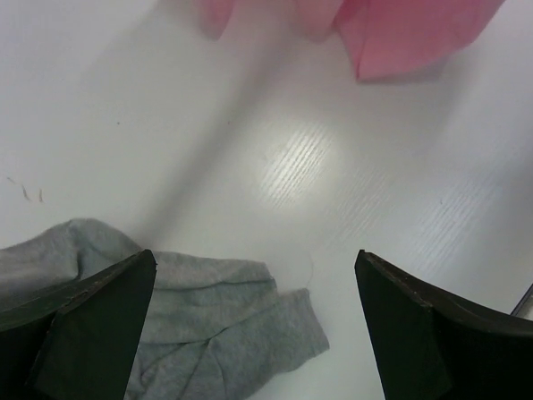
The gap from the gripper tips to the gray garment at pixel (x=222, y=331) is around 8.8 inches.
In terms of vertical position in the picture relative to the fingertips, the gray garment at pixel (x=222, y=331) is further down.
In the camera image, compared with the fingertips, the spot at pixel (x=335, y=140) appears higher.
